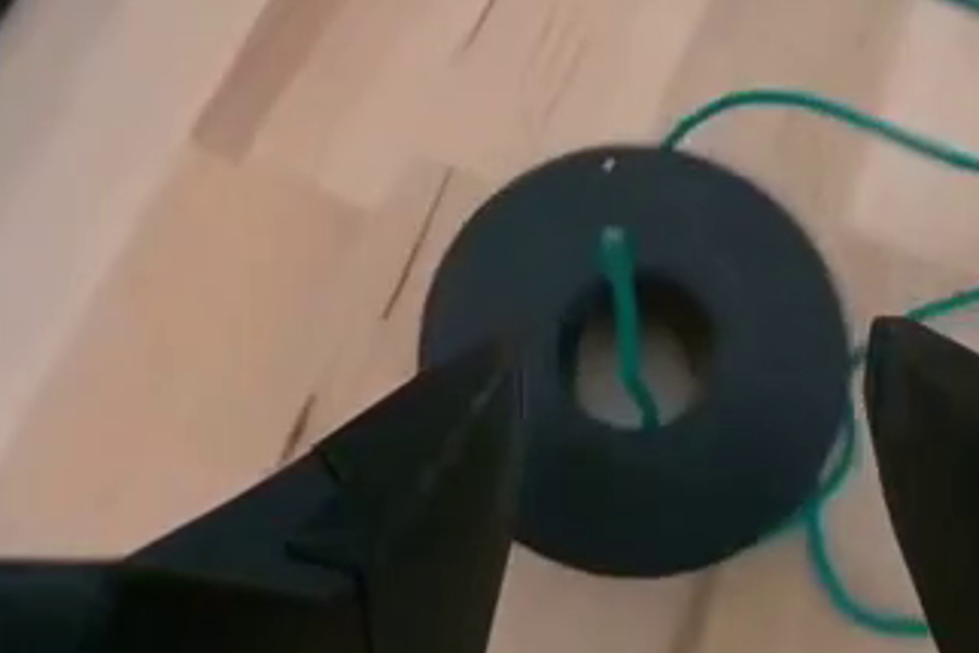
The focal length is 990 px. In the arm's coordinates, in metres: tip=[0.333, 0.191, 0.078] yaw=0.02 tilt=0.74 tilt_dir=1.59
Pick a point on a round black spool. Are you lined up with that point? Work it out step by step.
Round black spool: at (633, 362)
Going straight down, the gripper lands at: (689, 429)
Error right in the picture ≈ -0.008 m
Error up in the picture ≈ 0.011 m
Picture right, in the arm's axes = (cos(yaw), sin(yaw)) = (cos(0.02), sin(0.02)) = (1.000, 0.020)
Picture up, in the arm's axes = (-sin(yaw), cos(yaw)) = (-0.020, 1.000)
Move = error right × picture right + error up × picture up = -0.008 × (1.000, 0.020) + 0.011 × (-0.020, 1.000) = (-0.008, 0.011) m
Goal = tip + move = (0.333, 0.191) + (-0.008, 0.011) = (0.325, 0.202) m
Distance to move = √((-0.008)² + 0.011²) = 0.014 m
Lined up (within 0.02 m)? 0.014 < 0.02, so yes
